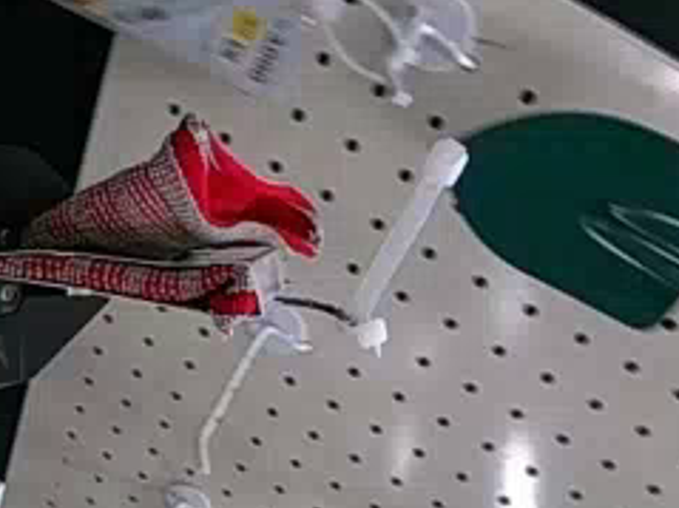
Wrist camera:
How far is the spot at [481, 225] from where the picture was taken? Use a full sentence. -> Relative to the camera, the spot at [481, 225] sits at a depth of 286 millimeters.
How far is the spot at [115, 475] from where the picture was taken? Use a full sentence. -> Relative to the camera, the spot at [115, 475] sits at a depth of 442 millimeters.
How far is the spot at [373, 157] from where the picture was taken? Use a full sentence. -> Relative to the camera, the spot at [373, 157] sits at a depth of 291 millimeters.
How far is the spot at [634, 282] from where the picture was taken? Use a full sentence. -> Relative to the camera, the spot at [634, 282] sits at a depth of 277 millimeters.
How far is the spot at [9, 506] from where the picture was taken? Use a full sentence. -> Relative to the camera, the spot at [9, 506] sits at a depth of 497 millimeters.
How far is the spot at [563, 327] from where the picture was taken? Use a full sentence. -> Relative to the camera, the spot at [563, 327] sits at a depth of 301 millimeters.
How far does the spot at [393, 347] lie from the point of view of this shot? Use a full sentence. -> The spot at [393, 347] appears at a camera distance of 331 millimeters.
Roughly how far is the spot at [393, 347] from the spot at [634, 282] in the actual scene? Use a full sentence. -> Measured point to point, the spot at [393, 347] and the spot at [634, 282] are 125 millimeters apart.
